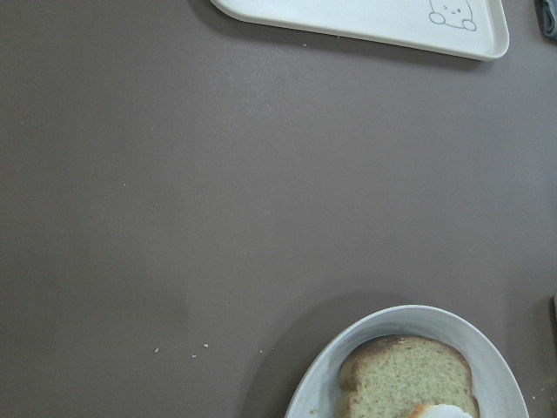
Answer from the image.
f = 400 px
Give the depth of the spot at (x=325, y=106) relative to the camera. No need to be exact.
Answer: 312 millimeters
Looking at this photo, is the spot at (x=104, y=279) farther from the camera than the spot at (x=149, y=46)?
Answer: No
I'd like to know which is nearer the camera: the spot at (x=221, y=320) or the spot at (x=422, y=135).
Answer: The spot at (x=221, y=320)
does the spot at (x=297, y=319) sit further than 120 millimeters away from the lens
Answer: Yes
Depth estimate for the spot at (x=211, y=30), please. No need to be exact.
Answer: 287 millimeters
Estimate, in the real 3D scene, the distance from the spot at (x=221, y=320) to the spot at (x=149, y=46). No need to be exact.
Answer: 184 millimeters
